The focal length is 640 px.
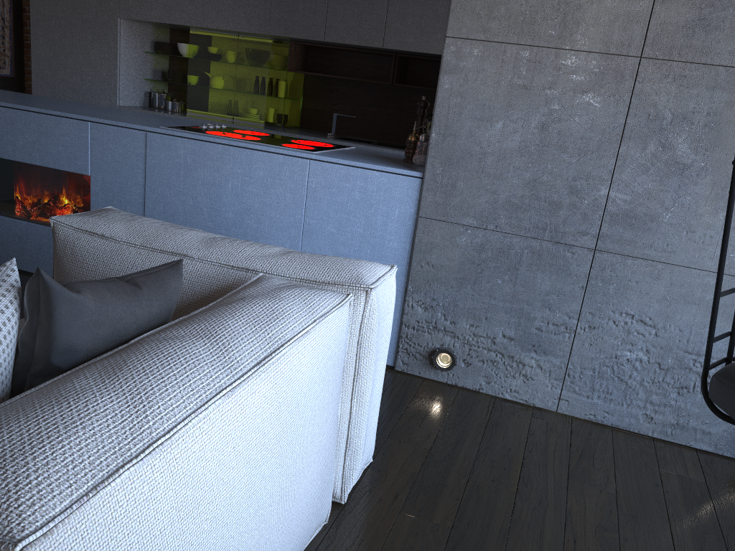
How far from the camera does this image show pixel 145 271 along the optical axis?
4.46 ft

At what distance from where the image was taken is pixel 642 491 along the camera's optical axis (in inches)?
81.3

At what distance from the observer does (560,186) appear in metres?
2.31

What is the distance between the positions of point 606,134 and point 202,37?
4.29 meters

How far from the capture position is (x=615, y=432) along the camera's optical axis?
7.97ft

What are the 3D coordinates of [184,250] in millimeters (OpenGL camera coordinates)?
(-512, 81, -1776)

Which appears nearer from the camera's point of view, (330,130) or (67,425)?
(67,425)

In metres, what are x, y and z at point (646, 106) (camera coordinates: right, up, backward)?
(0.95, 0.59, -2.16)

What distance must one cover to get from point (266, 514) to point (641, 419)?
176cm

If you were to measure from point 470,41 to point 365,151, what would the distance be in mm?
838

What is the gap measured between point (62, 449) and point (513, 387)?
6.64 ft

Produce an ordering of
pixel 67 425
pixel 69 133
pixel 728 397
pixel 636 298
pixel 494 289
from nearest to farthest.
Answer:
1. pixel 67 425
2. pixel 728 397
3. pixel 636 298
4. pixel 494 289
5. pixel 69 133

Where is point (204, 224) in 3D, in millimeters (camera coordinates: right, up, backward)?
(-727, 248, -2847)

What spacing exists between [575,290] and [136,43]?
476cm

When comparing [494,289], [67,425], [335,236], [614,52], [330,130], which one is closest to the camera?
[67,425]

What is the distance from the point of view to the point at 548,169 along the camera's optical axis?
2310mm

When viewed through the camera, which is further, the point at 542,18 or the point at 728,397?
the point at 542,18

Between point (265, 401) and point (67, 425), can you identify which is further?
point (265, 401)

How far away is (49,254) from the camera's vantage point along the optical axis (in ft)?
10.4

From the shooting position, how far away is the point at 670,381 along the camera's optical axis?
2346 mm

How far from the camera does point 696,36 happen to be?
6.78 ft

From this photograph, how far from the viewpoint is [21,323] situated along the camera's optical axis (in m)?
1.81

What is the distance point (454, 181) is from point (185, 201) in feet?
4.01
